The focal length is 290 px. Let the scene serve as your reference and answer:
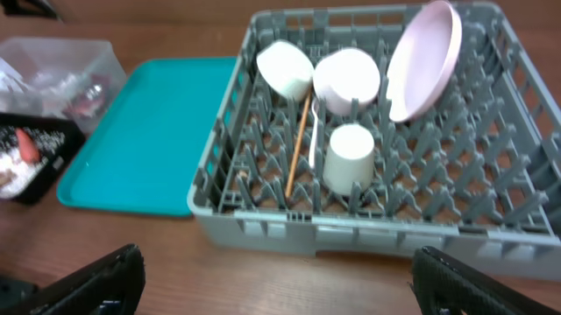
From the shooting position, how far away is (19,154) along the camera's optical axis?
1.949 ft

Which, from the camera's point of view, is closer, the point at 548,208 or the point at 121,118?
the point at 548,208

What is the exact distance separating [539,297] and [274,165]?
389 mm

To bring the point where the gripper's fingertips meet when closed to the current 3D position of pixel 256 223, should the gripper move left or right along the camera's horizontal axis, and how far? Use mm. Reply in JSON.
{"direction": "left", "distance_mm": 27}

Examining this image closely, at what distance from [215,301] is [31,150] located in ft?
1.70

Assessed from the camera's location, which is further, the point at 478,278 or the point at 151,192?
the point at 151,192

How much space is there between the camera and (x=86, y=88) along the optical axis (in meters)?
0.63

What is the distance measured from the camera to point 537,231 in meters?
0.36

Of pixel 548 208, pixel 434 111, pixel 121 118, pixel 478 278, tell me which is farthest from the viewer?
pixel 121 118

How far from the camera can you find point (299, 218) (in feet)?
1.14

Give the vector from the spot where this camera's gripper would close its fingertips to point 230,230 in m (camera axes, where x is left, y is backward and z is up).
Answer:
(0.065, -0.294, -0.067)

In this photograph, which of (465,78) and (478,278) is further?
(465,78)

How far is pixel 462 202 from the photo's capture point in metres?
0.42

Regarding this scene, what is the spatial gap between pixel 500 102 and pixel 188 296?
1.738ft

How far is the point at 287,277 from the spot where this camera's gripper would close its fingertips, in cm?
32.5

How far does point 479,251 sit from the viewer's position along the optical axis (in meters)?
0.32

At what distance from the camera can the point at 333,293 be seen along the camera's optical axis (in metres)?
0.37

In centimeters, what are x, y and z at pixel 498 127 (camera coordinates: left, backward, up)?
(-37.4, -47.8, 4.9)

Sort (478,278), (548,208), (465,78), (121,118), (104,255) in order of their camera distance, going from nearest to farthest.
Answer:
1. (478,278)
2. (548,208)
3. (104,255)
4. (465,78)
5. (121,118)

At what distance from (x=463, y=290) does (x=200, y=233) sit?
42.3 centimetres

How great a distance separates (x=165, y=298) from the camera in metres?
0.40

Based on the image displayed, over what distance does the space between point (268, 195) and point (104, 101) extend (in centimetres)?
47.8

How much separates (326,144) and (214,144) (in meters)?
0.20

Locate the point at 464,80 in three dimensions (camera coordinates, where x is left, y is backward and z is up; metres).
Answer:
(-0.352, -0.533, 0.142)

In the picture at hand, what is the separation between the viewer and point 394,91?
0.51 metres

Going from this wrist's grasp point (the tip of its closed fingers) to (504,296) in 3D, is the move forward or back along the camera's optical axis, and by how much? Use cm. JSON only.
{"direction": "back", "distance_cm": 3.4}

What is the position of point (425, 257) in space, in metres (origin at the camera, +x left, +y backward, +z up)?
(-0.046, -0.087, -0.031)
